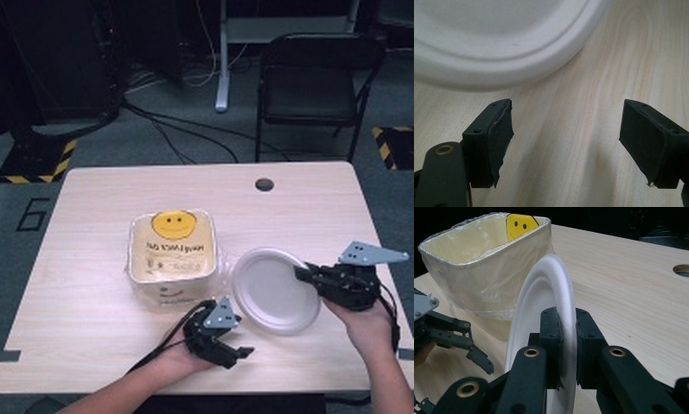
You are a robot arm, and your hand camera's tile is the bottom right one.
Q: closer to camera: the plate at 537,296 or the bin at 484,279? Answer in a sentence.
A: Between the plate at 537,296 and the bin at 484,279, the one closer to the camera is the plate.
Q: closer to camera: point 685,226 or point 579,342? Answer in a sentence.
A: Between point 685,226 and point 579,342, the one closer to the camera is point 579,342.
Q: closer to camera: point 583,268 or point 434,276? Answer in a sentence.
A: Between point 583,268 and point 434,276, the one closer to the camera is point 434,276.
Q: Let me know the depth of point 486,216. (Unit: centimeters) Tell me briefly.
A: Point 486,216 is at a depth of 34.3 centimeters.
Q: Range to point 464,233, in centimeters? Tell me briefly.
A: The camera sees point 464,233 at a depth of 31.8 centimeters.
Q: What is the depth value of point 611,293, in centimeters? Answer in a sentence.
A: In this image, the depth of point 611,293 is roughly 35.4 centimeters.
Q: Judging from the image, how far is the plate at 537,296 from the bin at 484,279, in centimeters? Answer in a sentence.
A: The real-world distance between the plate at 537,296 and the bin at 484,279 is approximately 7.6 centimeters.
